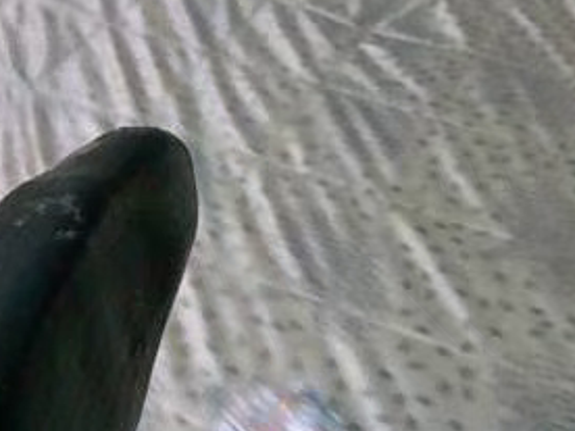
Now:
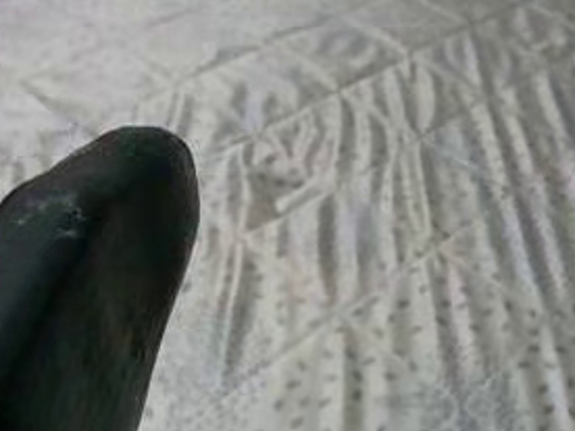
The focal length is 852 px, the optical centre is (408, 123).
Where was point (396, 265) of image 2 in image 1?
hidden
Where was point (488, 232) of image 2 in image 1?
hidden
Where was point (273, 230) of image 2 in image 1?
out of view
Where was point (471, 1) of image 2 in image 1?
out of view
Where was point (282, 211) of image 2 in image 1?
out of view
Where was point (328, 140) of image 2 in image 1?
out of view
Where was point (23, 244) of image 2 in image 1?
on the gripper
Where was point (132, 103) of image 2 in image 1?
out of view
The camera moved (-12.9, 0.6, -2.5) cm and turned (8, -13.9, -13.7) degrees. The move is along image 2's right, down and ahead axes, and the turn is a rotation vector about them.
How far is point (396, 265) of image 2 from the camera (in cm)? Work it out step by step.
Same point in image 1: hidden, so can't triangulate
Estimated depth ≈ 59.0 cm
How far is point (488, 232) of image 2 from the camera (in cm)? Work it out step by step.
Same point in image 1: hidden, so can't triangulate
Estimated depth ≈ 62.8 cm
